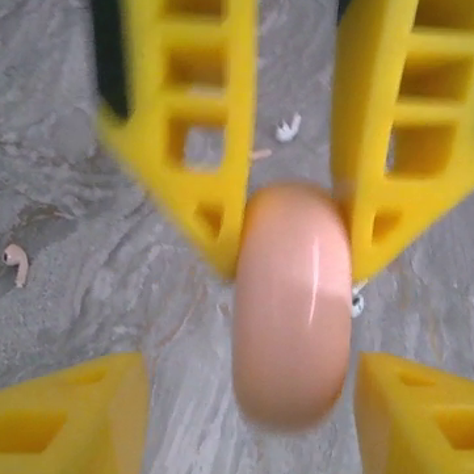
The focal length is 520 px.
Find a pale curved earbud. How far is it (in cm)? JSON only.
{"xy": [16, 263], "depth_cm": 37.0}
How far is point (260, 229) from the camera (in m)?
0.077
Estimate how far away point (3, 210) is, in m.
0.402
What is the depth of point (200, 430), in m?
0.302
